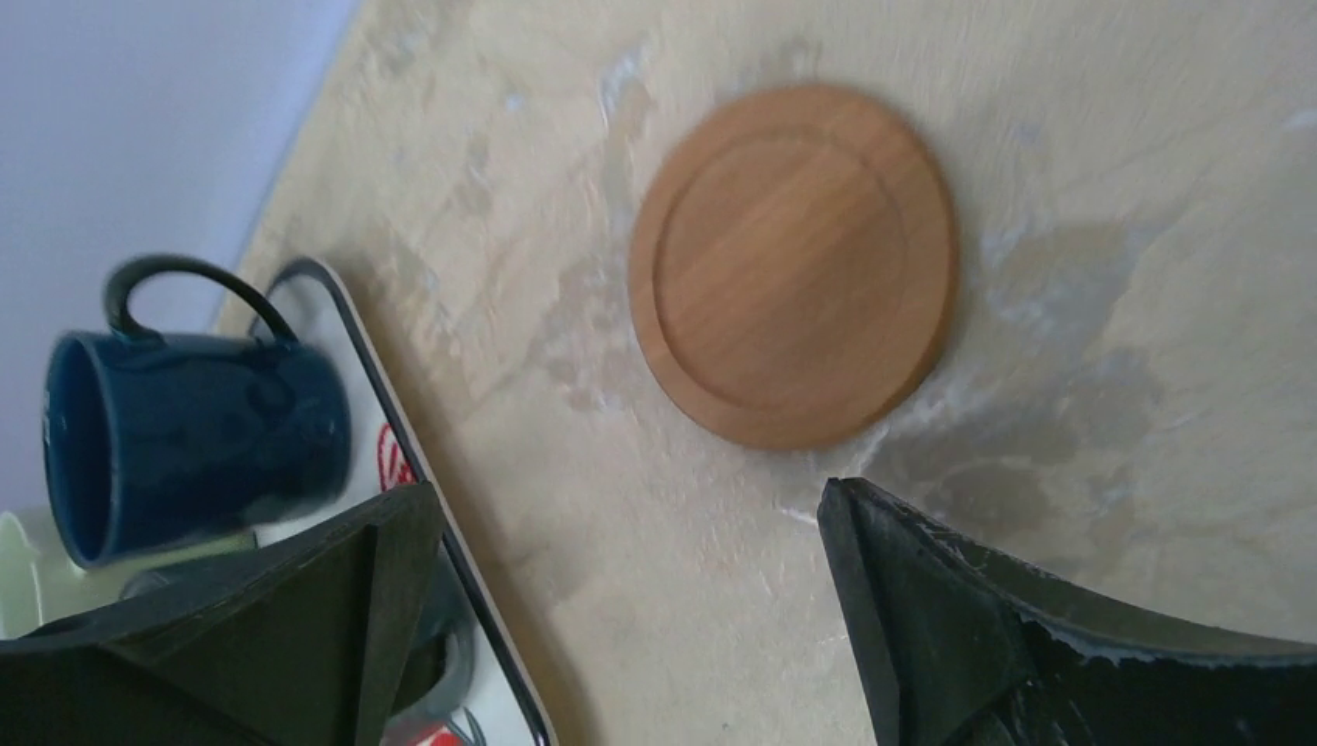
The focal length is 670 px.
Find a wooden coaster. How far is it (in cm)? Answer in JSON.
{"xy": [792, 272], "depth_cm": 16.5}
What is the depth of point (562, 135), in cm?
21.4
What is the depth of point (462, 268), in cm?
24.8
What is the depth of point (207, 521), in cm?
25.0
